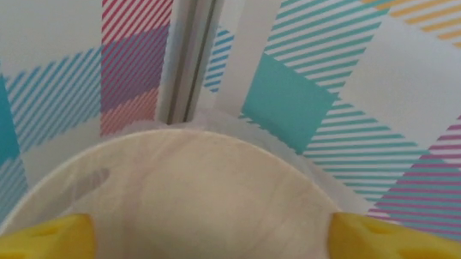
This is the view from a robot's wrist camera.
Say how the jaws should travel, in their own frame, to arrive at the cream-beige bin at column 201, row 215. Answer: Shift 0.7 cm left, 19.7 cm down and 20.9 cm forward.
